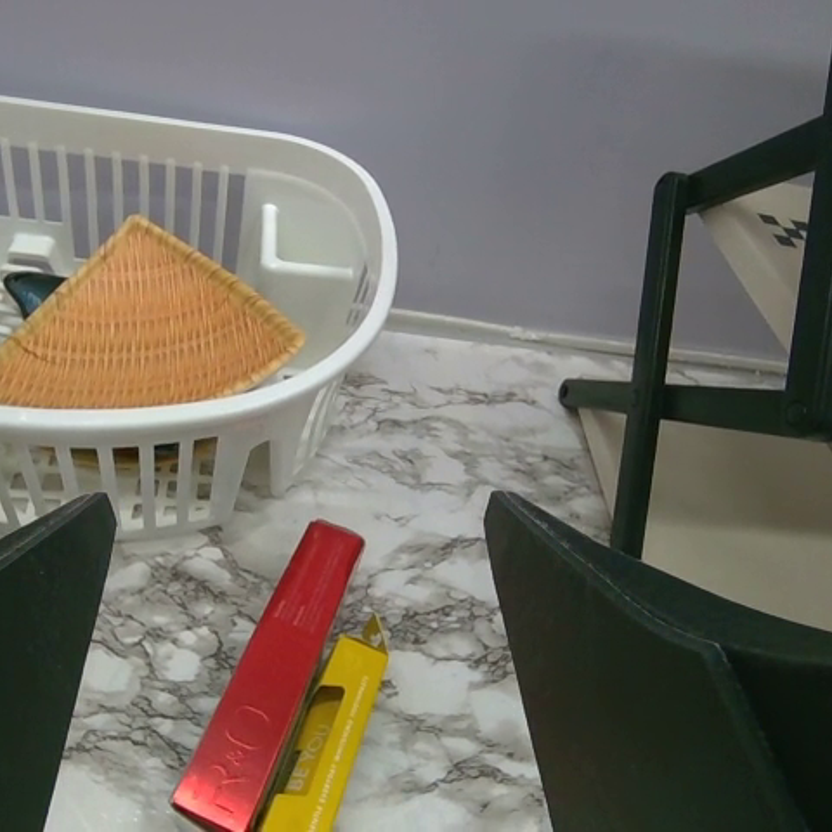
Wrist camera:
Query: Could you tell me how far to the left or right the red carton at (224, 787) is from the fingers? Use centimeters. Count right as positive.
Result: -4
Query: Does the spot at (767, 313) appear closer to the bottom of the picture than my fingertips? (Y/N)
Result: N
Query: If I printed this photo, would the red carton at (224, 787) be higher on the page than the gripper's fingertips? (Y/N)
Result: N
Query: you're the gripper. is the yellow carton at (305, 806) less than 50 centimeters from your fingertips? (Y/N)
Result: Y
